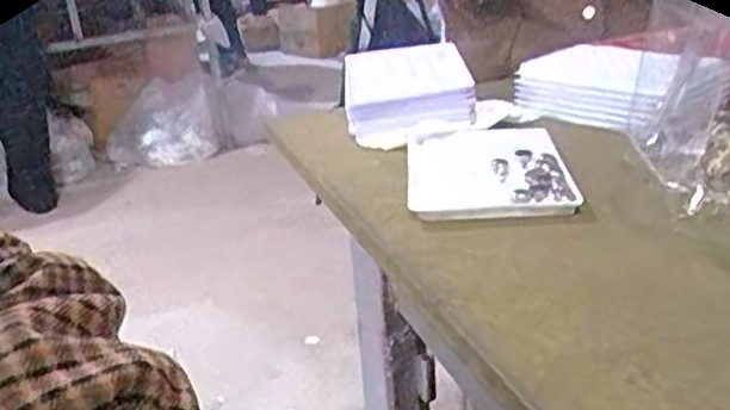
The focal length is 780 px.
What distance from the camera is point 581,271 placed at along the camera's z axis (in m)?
0.368

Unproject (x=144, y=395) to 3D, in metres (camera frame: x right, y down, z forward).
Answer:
(-0.074, 0.064, 0.260)

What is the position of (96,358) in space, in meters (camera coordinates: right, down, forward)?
(-0.092, 0.052, 0.265)

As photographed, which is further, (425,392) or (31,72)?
(31,72)

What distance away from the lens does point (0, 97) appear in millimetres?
2365

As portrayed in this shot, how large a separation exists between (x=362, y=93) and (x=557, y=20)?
1.185ft

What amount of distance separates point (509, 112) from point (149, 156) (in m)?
2.390

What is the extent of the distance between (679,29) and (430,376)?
1.194 ft

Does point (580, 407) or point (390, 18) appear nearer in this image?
point (580, 407)

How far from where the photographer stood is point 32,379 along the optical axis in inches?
9.78

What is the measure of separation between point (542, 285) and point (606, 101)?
28.2 centimetres

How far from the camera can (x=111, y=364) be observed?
263 mm

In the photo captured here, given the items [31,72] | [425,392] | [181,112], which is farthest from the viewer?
[181,112]

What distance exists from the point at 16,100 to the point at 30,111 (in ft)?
0.171

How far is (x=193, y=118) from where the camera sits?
9.211ft

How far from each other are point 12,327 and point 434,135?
33.9cm

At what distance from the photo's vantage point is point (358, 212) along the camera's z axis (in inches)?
18.12

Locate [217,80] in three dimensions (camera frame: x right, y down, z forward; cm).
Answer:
(-54.7, -46.3, 287.8)

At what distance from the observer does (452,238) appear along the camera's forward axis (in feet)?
1.350

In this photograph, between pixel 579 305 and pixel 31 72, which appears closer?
pixel 579 305

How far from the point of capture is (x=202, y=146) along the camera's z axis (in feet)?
9.025

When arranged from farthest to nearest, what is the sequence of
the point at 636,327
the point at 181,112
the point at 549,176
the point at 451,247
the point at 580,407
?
1. the point at 181,112
2. the point at 549,176
3. the point at 451,247
4. the point at 636,327
5. the point at 580,407

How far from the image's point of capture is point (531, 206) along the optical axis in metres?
0.431
